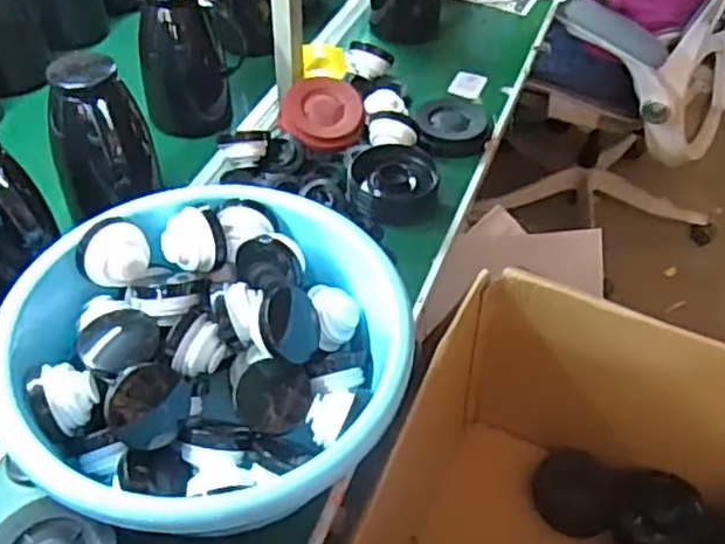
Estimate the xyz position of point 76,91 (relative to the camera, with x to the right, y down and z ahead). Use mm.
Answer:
(-306, -193, 789)

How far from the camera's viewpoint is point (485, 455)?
1135mm

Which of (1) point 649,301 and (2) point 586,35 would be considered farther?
(1) point 649,301

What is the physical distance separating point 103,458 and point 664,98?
118.0 centimetres

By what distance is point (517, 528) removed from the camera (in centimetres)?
109.8

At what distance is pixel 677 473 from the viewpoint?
1065mm

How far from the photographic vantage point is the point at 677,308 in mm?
1759

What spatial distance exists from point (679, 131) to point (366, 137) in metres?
0.752

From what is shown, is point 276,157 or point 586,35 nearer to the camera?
point 276,157

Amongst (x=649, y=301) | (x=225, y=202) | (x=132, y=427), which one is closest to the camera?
(x=132, y=427)

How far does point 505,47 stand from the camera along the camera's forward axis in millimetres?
1193

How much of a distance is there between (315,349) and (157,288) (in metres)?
0.171

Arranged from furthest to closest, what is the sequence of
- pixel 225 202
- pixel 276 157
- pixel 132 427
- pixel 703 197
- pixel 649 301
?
pixel 703 197, pixel 649 301, pixel 276 157, pixel 225 202, pixel 132 427

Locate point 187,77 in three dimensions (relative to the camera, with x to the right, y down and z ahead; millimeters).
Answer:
(-230, -255, 969)

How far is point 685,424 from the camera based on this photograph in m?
1.019

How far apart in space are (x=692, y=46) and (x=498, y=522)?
2.901 feet

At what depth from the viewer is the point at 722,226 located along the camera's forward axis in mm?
1992

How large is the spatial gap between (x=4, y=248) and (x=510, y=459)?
0.773 meters

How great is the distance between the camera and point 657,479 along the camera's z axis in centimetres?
108.9

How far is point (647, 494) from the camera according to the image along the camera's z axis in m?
1.085

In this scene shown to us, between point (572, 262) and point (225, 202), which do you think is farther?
point (572, 262)

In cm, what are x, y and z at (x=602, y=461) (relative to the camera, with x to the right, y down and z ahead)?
(35.9, 28.3, 111.0)

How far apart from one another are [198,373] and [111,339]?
110mm
